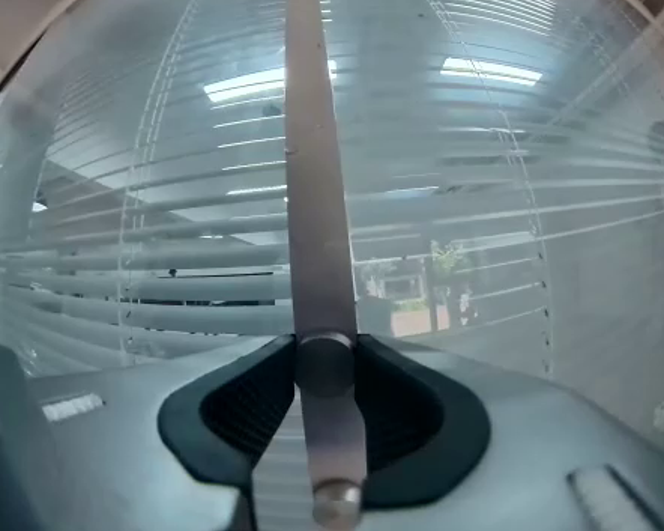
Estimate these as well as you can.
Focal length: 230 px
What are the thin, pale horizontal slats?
They are window blinds.
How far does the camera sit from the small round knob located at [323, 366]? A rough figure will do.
116 mm
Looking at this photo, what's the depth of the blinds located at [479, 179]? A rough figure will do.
165 mm
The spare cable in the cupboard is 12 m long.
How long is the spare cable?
12 m
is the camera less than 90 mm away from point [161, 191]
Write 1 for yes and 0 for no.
0
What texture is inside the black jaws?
The inner faces look ridged.
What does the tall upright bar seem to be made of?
It seems to be made of metal.
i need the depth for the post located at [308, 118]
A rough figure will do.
112 mm
